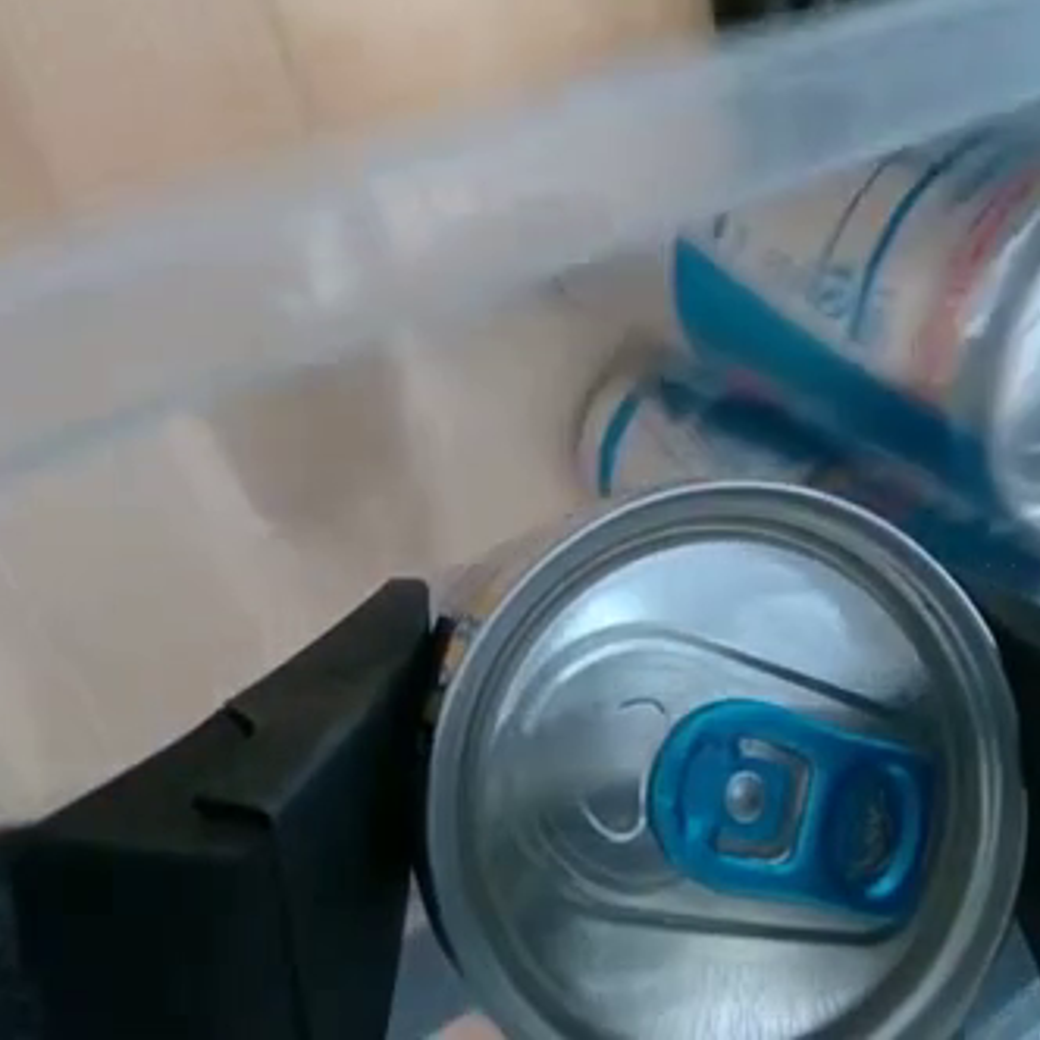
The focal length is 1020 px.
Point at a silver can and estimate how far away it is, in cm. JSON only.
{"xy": [715, 756], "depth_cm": 8.5}
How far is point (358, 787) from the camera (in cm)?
7.4
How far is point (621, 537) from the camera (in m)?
0.085
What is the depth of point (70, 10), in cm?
17.9
